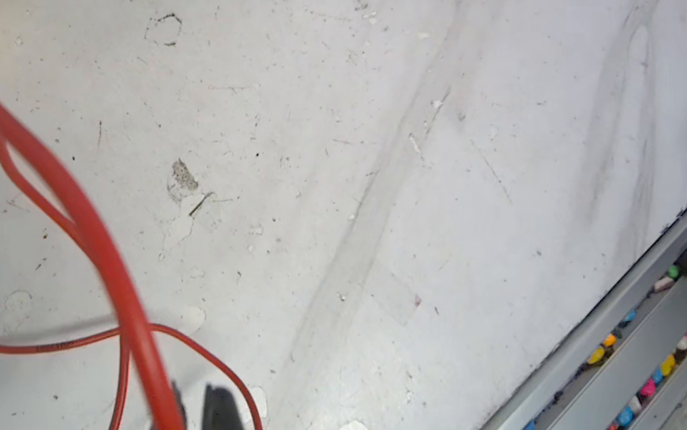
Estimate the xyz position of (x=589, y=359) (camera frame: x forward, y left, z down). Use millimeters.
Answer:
(381, -135, 74)

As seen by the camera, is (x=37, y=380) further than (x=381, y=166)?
No

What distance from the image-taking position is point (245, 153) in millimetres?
298

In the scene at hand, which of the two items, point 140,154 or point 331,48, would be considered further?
point 331,48

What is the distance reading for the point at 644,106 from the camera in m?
0.441

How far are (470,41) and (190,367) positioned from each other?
27.1 centimetres

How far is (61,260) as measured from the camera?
0.245 metres

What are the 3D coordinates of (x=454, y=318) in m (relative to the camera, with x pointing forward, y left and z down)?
(0.336, -0.055, 0.050)

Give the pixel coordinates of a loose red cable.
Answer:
(85,228)

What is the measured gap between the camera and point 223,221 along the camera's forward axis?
28.6cm

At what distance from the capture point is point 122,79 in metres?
0.274

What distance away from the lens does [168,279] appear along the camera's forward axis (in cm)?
26.7

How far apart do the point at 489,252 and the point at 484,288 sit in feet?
0.068

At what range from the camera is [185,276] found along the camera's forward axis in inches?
10.69

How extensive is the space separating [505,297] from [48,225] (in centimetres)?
25.9

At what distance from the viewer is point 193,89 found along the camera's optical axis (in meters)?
0.292

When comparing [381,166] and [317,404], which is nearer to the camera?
[317,404]

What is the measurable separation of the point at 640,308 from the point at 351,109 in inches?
8.57
